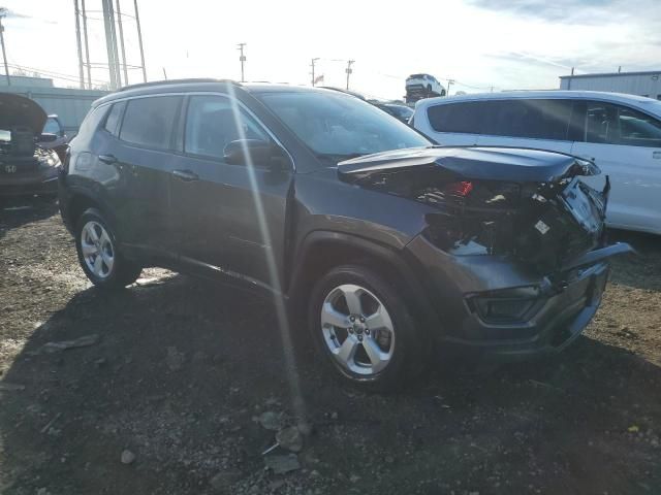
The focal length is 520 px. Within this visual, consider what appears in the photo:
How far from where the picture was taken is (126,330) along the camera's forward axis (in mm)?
4094

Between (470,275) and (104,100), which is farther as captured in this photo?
(104,100)

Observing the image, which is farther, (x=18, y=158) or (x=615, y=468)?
(x=18, y=158)

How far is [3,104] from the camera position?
8.91 meters

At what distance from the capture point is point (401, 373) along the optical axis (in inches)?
112

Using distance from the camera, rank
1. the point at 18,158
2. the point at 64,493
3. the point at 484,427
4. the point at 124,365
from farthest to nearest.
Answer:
the point at 18,158, the point at 124,365, the point at 484,427, the point at 64,493

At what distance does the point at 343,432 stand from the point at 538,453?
3.17ft

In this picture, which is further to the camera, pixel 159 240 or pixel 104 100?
pixel 104 100

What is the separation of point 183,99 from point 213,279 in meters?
1.40

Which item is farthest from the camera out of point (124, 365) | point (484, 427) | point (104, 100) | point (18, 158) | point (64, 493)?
point (18, 158)

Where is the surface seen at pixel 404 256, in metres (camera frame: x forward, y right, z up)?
(2.69, 0.38, -0.05)

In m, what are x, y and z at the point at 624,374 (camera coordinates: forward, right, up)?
(3.21, 1.81, -0.78)

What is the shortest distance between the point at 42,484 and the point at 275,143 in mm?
2189

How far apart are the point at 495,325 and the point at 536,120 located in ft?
15.8

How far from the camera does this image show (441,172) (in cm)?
260

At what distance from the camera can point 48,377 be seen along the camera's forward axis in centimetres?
340

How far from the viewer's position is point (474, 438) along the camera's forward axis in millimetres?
2668

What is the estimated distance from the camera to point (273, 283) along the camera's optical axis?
3.39m

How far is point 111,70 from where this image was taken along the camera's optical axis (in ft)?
117

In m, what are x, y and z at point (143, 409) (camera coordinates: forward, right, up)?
(3.01, -1.08, -0.94)

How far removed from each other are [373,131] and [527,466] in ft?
7.97

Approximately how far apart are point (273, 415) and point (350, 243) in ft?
3.44

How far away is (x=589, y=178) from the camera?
19.4 feet
